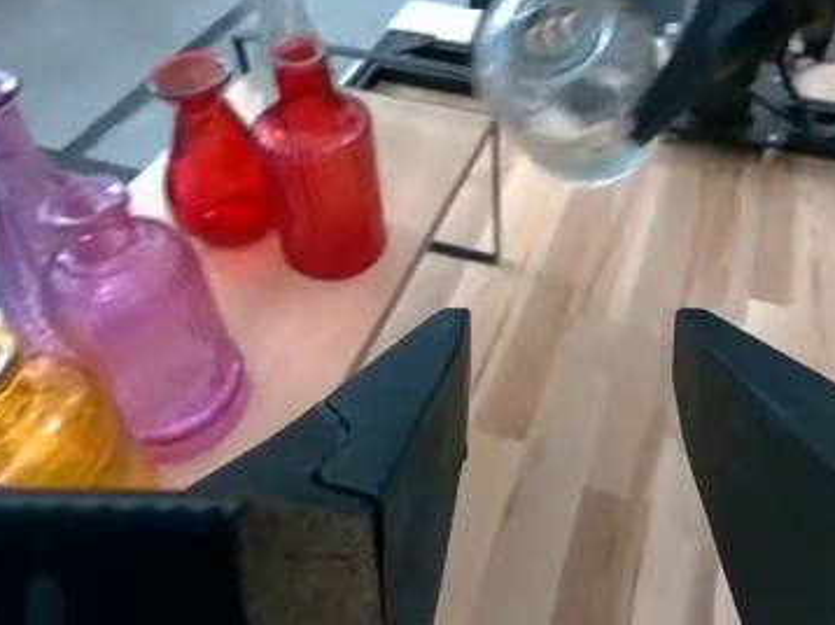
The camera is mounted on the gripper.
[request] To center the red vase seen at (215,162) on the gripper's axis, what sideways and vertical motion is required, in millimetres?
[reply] The gripper should go 172 mm left and 59 mm down.
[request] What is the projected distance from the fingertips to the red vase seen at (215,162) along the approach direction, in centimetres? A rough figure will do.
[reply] That'd be 30 cm.
